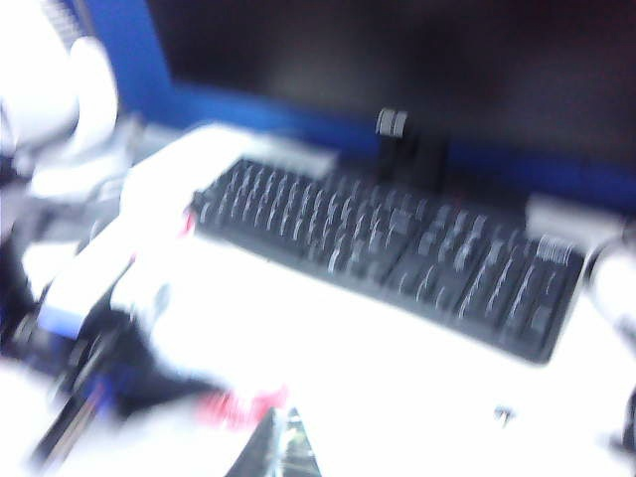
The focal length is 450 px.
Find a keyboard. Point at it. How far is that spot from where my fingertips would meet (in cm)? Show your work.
Where the fingertips would meet: at (281, 412), depth ≈ 9.6 cm
Keyboard: at (458, 263), depth ≈ 44.6 cm
Ahead = object depth − fingertip depth = 44.6 − 9.6 = 35.0 cm
Right of the fingertips ≈ 14.2 cm
Down from the fingertips ≈ -1.1 cm
Total distance = √(ahead² + right² + down²) = √(35.0² + 14.2² + (-1.1)²) = 37.8 cm
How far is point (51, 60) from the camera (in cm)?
60.0
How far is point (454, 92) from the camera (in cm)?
39.6
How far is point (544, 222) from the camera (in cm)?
52.9
